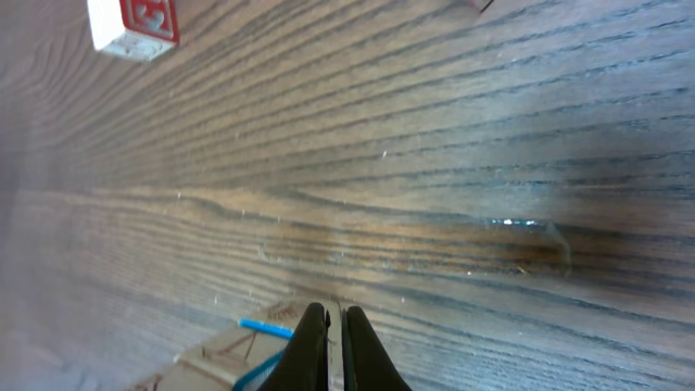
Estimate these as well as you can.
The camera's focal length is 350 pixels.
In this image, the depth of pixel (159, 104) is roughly 8.2 inches.
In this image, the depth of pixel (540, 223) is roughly 4.2 inches.
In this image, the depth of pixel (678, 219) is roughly 3.6 inches.
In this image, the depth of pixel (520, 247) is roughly 4.4 inches.
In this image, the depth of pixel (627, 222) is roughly 3.8 inches.
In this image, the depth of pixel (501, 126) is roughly 4.4 inches.
